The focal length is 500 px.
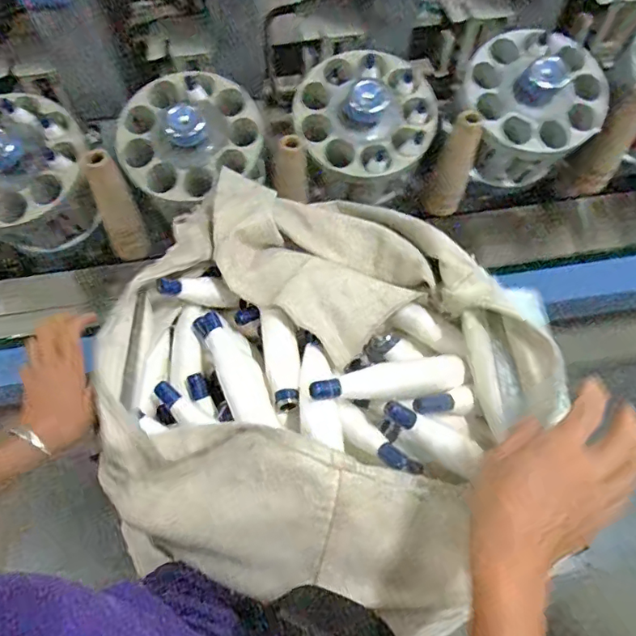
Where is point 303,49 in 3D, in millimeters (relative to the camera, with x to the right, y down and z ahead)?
(-35, -626, 1123)

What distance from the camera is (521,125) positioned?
86.3 centimetres

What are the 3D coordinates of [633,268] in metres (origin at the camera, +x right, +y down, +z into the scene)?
(0.824, -0.133, 1.339)

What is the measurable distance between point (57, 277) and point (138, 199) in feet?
2.251

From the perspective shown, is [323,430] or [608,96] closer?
[323,430]

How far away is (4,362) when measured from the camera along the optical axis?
119.0cm

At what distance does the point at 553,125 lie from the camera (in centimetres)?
87.3

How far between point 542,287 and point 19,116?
1.252 meters

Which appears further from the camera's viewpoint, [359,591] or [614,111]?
[614,111]

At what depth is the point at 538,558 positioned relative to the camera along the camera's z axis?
0.342m

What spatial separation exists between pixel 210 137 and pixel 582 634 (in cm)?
139.6

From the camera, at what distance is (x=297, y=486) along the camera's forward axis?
0.434 metres

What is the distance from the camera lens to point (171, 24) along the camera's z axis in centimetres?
94.1

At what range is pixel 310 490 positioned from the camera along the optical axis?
43.3 centimetres

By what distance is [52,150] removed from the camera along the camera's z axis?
817 mm

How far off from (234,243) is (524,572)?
424 millimetres

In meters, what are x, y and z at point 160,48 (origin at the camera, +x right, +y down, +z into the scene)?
(-0.326, -0.557, 0.984)

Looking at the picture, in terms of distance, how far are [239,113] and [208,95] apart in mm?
68

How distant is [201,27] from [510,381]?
0.898 metres

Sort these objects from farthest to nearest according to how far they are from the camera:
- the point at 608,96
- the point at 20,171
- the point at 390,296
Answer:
the point at 608,96
the point at 20,171
the point at 390,296

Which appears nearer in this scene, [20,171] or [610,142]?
[20,171]

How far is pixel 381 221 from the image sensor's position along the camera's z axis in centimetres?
63.6

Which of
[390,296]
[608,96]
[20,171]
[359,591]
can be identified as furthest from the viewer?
[608,96]
